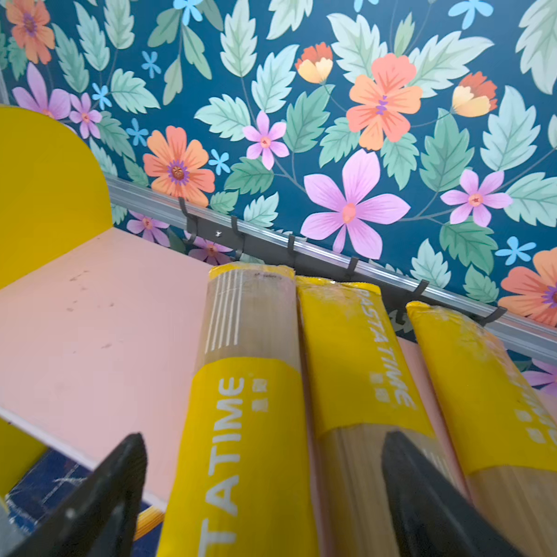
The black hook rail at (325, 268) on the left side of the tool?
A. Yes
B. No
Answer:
B. No
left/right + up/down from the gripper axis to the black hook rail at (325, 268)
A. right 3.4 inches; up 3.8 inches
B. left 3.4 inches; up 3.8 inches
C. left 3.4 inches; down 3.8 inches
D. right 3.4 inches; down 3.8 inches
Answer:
D. right 3.4 inches; down 3.8 inches
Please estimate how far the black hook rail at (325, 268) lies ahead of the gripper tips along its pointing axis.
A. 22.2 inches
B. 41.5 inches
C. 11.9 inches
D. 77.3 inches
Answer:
C. 11.9 inches
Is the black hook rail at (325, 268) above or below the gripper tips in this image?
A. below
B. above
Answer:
B. above
